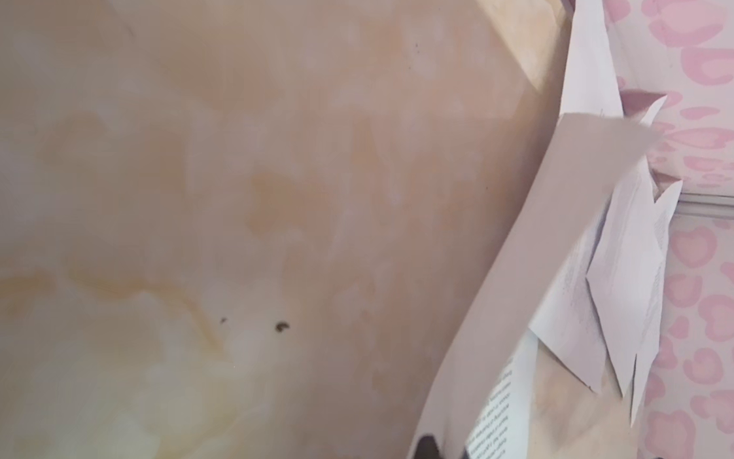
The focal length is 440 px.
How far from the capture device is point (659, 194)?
55.8cm

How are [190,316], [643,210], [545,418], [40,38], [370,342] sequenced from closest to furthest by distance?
1. [40,38]
2. [190,316]
3. [370,342]
4. [545,418]
5. [643,210]

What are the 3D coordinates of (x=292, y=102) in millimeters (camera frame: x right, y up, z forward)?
(-18, 31, 118)

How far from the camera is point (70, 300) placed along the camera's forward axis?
0.091 meters

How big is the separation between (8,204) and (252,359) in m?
0.059

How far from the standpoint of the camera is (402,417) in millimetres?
171

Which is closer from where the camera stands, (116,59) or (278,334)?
(116,59)

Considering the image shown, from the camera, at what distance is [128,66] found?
0.299 ft

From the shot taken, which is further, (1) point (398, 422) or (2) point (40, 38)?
(1) point (398, 422)

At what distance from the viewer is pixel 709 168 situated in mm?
540

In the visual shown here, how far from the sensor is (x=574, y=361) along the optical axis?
33.1 centimetres

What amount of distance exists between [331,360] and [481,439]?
0.410 ft

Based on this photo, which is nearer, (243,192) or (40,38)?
(40,38)

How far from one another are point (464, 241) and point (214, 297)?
111 millimetres

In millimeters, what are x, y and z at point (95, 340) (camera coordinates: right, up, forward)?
(-50, -19, 95)

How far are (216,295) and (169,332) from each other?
0.012m

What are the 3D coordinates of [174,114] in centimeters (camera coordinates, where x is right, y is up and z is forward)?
(-3.9, 2.3, 9.8)

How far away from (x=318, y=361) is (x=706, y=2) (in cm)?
32.5

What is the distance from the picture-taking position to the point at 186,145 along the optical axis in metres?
0.101

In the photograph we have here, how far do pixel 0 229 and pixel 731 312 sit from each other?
2.889 ft

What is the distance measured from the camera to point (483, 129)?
18.8 cm

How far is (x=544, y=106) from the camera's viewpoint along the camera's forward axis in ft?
0.763

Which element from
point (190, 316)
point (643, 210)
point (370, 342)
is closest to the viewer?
point (190, 316)
